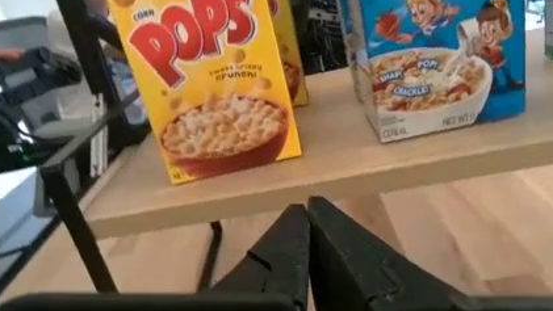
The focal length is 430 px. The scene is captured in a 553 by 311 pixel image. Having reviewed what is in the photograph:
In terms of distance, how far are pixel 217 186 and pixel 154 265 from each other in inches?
9.85

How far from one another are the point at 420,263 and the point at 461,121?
0.572 feet

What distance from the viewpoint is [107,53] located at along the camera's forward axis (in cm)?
73.8

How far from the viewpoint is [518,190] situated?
40.6cm

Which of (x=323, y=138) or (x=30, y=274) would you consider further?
(x=30, y=274)

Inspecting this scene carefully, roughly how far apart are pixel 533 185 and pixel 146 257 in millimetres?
389

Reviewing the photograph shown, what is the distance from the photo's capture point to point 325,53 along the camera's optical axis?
717 millimetres

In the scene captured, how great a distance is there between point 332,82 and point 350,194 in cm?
16.3

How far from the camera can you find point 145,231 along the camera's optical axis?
0.700ft

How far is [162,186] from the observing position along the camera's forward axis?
0.752 feet

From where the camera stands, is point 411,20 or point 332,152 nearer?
point 411,20

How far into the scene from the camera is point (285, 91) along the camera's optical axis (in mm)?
212

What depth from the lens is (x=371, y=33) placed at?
0.638ft

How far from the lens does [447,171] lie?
19.4 centimetres

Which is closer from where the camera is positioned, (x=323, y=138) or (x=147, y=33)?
(x=147, y=33)

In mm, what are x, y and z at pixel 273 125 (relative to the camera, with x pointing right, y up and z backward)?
(-1, 16, -219)

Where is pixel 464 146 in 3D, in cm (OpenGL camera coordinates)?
(8.7, 0.4, -19.8)

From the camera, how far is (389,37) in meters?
0.20

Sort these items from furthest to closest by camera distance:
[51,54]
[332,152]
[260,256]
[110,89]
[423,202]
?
[51,54]
[110,89]
[423,202]
[332,152]
[260,256]

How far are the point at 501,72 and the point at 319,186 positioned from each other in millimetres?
102

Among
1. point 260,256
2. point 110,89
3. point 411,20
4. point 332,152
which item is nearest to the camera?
point 260,256

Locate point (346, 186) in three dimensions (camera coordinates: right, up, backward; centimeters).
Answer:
(3.2, -1.4, -19.9)

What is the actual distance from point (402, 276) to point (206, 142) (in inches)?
6.54
